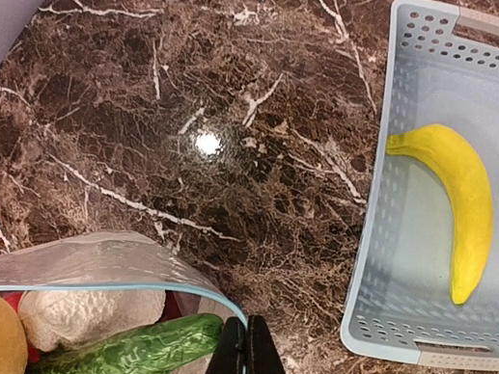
(1) Distance from the end of the fingers to the green cucumber, please.
Solution: Roughly 5.2 cm
(2) Distance from the end of the fingers to the banana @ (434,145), please.
Solution: Roughly 22.5 cm
